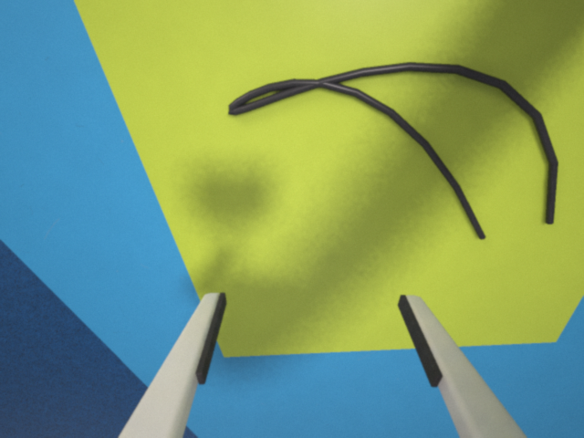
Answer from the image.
Operator: How far to the left or right of where the gripper is pointing is the spot at pixel x=464, y=318, in metres? Use a full sentence.
Robot: Lining my fingers up with the spot at pixel x=464, y=318 takes a sideways move of 0.18 m to the right.
Operator: Please estimate the fingertips' distance from the spot at pixel x=29, y=115. Answer in metres. Use a full sentence.
Robot: The Euclidean distance from the gripper fingertips to the spot at pixel x=29, y=115 is 0.25 m.
Operator: How long is a straight line from the fingertips to the spot at pixel x=289, y=192, in metres? Use a full sentence.
Robot: Right now, the spot at pixel x=289, y=192 is 0.11 m from the gripper tips.
Operator: What forward advance puts the fingertips level with the spot at pixel x=464, y=318, in metres? Use a full sentence.
Robot: The approach depth from the fingertips to the spot at pixel x=464, y=318 is about 0.11 m.
